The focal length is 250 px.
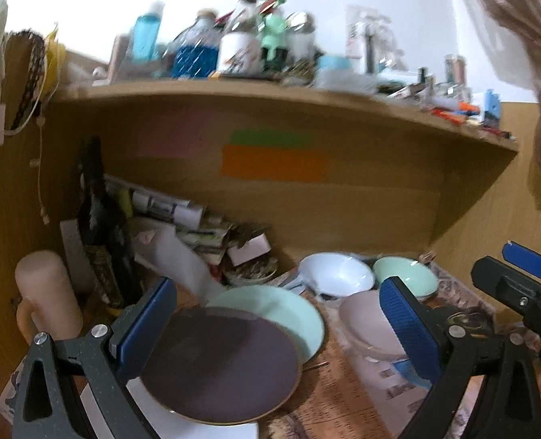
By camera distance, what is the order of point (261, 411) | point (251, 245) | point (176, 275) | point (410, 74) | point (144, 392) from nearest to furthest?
point (261, 411) → point (144, 392) → point (410, 74) → point (176, 275) → point (251, 245)

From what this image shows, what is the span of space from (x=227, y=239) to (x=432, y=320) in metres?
0.382

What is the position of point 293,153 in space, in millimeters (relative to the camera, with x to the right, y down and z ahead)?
(44, -126, 459)

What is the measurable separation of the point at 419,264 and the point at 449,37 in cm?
59.2

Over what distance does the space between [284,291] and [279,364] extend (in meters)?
0.171

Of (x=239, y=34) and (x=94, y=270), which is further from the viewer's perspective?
(x=94, y=270)

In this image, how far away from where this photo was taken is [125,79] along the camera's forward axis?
22.2 cm

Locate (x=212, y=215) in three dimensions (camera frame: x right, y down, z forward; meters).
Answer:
(-0.112, -0.008, 0.471)

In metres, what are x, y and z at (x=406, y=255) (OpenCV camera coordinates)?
(0.346, 0.097, 0.559)

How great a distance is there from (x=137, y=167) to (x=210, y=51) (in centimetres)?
29.8

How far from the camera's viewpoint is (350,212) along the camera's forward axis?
1.672ft

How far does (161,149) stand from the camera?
43.5 cm

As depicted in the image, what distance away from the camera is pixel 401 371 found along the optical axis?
261mm

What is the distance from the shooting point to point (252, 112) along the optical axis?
0.425m

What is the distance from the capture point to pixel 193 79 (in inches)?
8.39

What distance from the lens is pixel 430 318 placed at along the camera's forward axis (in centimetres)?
7.0

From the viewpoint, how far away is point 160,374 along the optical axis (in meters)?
0.232

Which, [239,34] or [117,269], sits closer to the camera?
[239,34]

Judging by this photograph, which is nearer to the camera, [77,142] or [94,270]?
[94,270]

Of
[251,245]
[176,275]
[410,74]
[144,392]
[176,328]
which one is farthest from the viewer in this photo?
[251,245]

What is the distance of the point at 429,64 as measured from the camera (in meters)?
0.410

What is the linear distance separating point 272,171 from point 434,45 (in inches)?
20.52

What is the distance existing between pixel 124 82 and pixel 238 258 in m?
0.335
